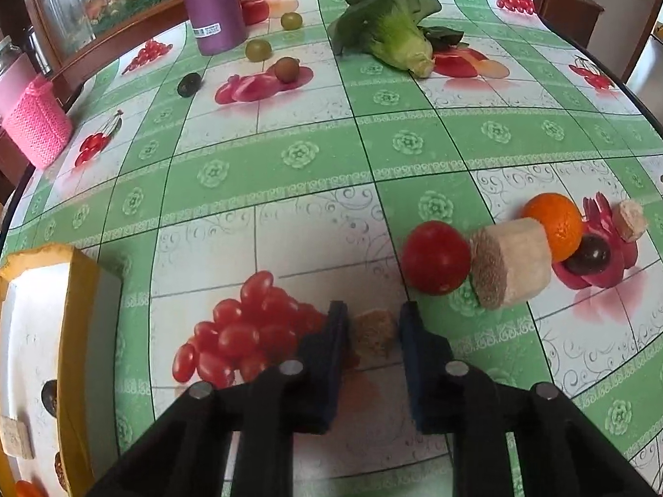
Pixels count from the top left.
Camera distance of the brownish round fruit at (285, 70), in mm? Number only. 207
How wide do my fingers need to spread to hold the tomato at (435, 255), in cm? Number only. 2.9
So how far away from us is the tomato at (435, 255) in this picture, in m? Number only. 0.116
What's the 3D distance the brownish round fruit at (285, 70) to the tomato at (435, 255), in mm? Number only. 191
